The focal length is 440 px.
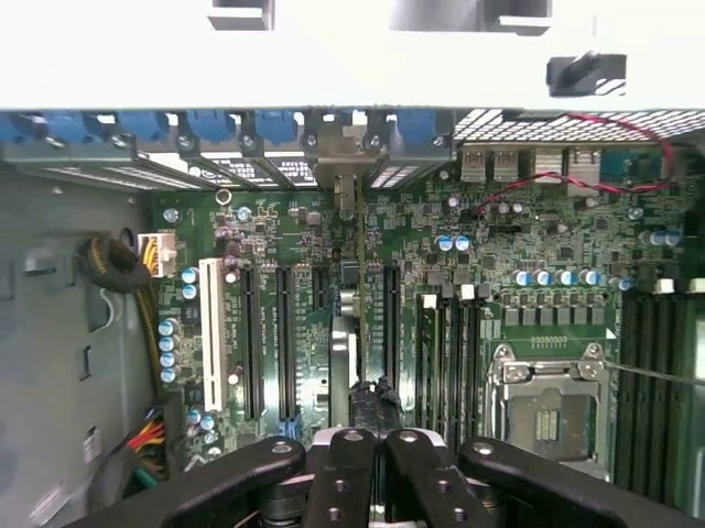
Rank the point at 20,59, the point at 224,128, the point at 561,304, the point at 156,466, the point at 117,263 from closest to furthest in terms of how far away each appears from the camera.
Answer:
1. the point at 20,59
2. the point at 224,128
3. the point at 117,263
4. the point at 156,466
5. the point at 561,304

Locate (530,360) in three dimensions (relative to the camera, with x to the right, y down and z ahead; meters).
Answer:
(0.107, 0.055, 0.259)

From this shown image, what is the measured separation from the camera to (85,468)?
191 mm

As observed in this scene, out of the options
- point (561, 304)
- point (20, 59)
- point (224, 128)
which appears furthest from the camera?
point (561, 304)

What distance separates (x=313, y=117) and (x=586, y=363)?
0.220m

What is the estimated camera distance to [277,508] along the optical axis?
0.307ft

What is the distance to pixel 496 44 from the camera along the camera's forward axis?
0.322 ft

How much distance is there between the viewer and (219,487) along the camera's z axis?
3.32 inches

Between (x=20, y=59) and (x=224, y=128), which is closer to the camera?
(x=20, y=59)

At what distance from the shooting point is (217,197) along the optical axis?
0.808ft

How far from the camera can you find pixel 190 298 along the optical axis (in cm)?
24.8

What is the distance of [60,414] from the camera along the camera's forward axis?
0.575ft

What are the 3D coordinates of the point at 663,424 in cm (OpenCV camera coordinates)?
(19.2, 9.6, 26.4)

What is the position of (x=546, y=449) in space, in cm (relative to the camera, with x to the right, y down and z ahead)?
(11.9, 11.0, 26.2)

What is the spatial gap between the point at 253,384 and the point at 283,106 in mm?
192

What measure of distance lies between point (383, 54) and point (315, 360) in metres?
0.190

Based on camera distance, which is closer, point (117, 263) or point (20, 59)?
point (20, 59)

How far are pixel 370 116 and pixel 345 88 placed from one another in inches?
1.64

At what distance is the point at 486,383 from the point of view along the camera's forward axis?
25.8 cm

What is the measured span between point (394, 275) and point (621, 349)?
14.7 centimetres

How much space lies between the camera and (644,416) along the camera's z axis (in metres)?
0.263

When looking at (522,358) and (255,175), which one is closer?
(255,175)

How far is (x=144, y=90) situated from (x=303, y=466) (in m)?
0.092
